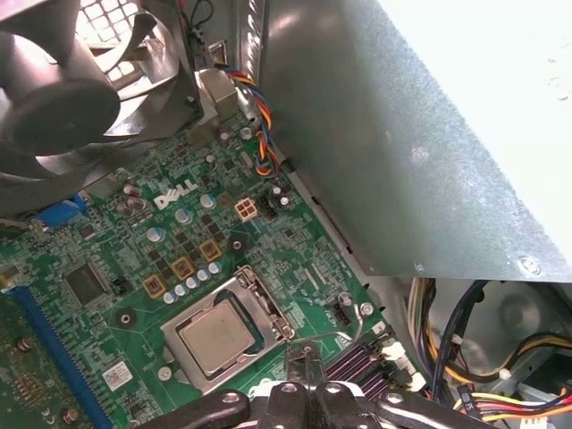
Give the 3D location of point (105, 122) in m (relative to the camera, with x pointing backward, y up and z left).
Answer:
(-0.129, 0.035, 0.066)

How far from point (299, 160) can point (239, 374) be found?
0.131m

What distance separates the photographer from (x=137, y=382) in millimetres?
196

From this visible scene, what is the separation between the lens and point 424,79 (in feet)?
0.293

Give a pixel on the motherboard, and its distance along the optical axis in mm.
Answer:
(161, 259), 207 mm

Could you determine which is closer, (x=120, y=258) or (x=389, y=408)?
(x=389, y=408)

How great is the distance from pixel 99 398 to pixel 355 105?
0.659 feet

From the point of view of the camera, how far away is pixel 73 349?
19.5 centimetres

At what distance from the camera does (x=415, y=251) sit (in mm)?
151

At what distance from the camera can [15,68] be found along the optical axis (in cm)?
9.7

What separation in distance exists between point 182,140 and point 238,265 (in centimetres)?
8.5

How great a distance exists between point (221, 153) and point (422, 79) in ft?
0.500

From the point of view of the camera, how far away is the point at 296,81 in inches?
6.16

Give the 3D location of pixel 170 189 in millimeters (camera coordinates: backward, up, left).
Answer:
(-215, 18, 71)

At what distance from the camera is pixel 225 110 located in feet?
0.696

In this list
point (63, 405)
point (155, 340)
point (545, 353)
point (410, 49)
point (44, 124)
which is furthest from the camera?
point (545, 353)

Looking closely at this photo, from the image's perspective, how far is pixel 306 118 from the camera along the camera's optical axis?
17.0 cm

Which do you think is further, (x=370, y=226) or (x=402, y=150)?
(x=370, y=226)
